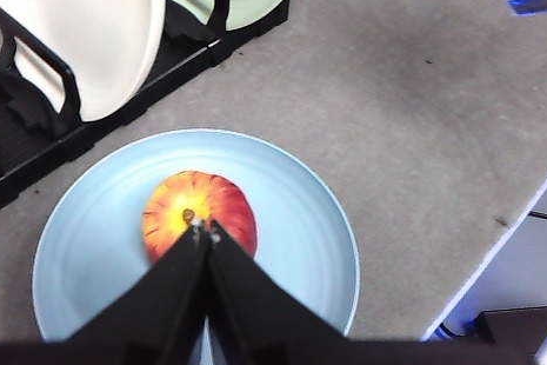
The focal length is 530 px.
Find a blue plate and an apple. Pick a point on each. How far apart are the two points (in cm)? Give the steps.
Blue plate: pixel (91, 258), depth ≈ 36.3 cm
Apple: pixel (189, 194), depth ≈ 34.7 cm
Gap across the image ≈ 8.1 cm
Depth gap = 36.3 − 34.7 = 1.6 cm
Distance = √(gap across the image² + depth gap²) = √(8.1² + 1.6²) = 8.3 cm
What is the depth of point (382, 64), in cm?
47.9
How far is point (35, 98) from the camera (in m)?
0.436
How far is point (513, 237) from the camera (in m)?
0.410
